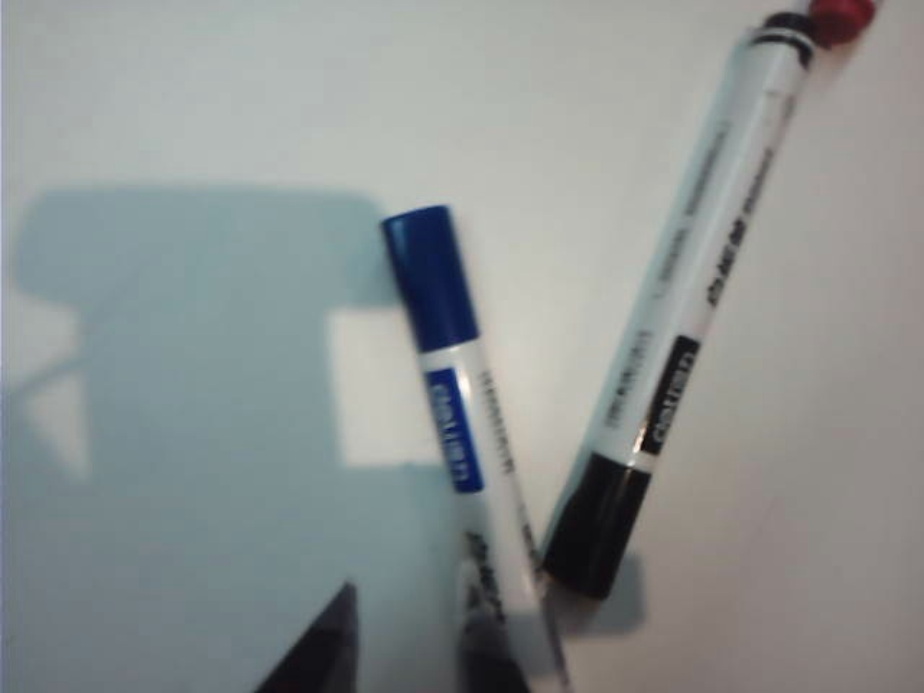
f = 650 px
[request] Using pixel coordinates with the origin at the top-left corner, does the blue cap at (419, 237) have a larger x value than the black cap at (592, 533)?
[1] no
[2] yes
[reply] 1
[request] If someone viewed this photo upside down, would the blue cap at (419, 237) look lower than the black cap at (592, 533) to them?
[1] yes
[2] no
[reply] 1
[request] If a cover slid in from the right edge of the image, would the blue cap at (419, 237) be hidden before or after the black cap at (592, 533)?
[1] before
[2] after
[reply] 2
